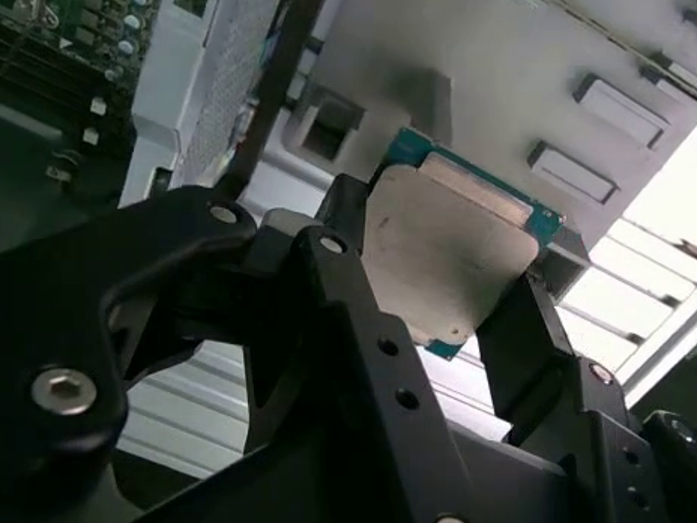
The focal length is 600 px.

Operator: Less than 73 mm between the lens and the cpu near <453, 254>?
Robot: Nope
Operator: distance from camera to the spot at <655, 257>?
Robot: 401 mm
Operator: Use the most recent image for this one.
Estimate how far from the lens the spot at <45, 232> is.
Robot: 309 mm
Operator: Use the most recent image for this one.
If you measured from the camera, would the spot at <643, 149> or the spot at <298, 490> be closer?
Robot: The spot at <298, 490>
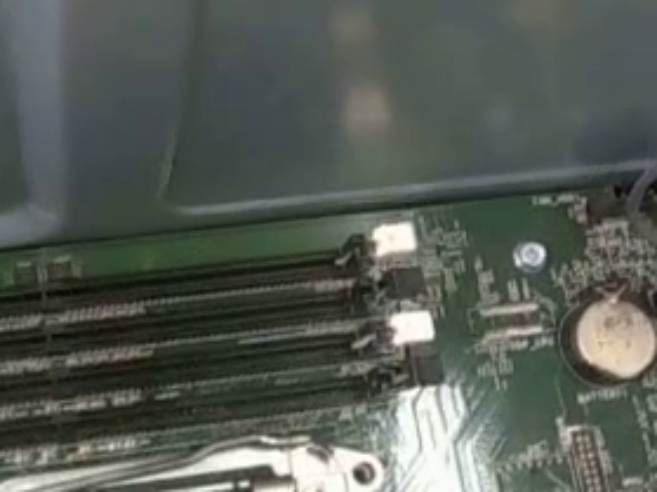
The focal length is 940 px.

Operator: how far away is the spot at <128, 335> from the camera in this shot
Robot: 211 mm
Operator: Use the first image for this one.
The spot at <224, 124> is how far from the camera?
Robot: 304 mm
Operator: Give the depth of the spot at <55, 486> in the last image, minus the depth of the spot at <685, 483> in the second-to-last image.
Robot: 95 mm
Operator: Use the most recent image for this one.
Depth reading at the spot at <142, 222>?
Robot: 219 mm
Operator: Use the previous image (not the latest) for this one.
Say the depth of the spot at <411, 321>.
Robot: 158 mm
